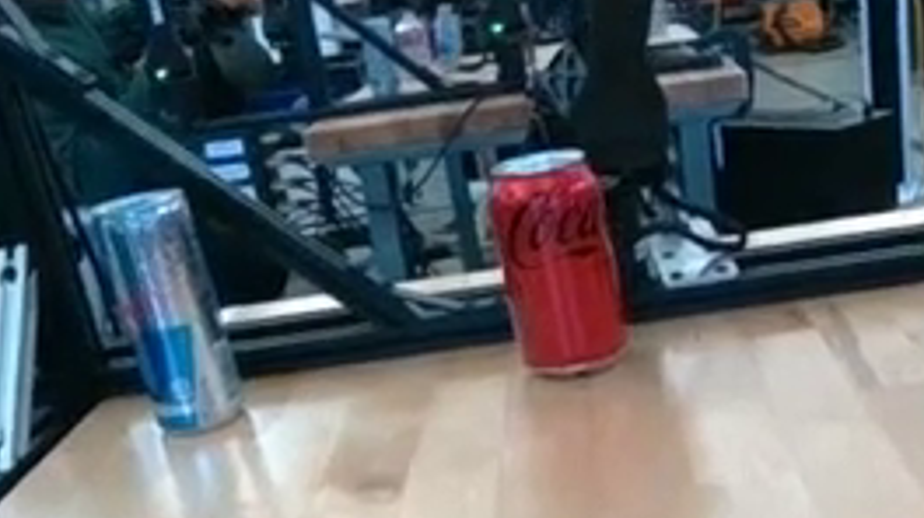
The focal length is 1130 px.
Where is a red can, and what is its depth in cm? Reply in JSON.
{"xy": [551, 236], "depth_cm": 62.8}
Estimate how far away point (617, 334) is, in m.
0.666
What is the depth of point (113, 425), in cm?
69.4
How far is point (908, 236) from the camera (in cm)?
78.4
